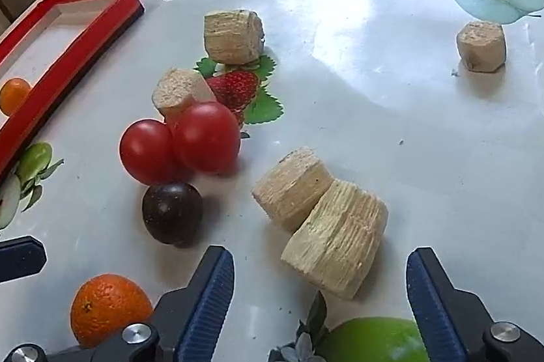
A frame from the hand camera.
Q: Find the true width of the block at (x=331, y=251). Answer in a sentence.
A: I'd estimate 26mm.
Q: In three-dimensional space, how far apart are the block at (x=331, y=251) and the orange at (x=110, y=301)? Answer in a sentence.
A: That's roughly 86mm.
